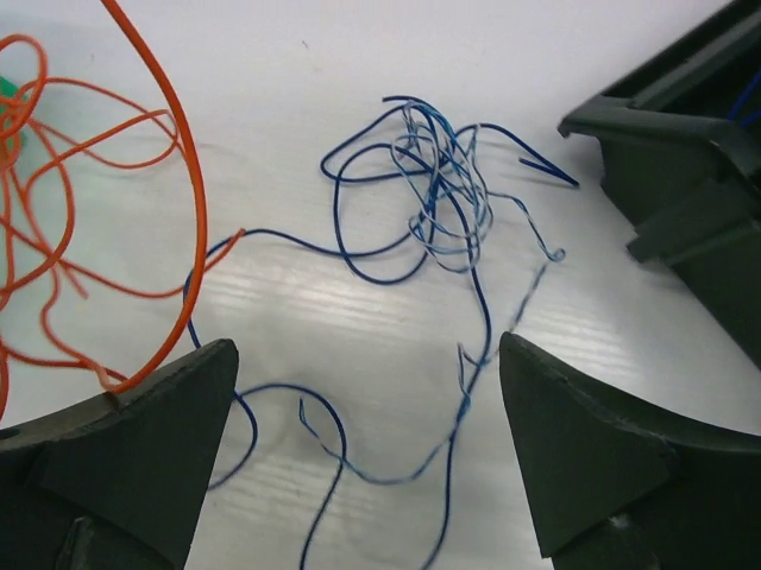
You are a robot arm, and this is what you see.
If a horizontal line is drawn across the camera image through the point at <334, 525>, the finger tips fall above it.
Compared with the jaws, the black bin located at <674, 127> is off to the right.
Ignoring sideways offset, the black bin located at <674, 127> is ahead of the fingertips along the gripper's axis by 3.7cm.
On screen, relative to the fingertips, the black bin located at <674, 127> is higher.
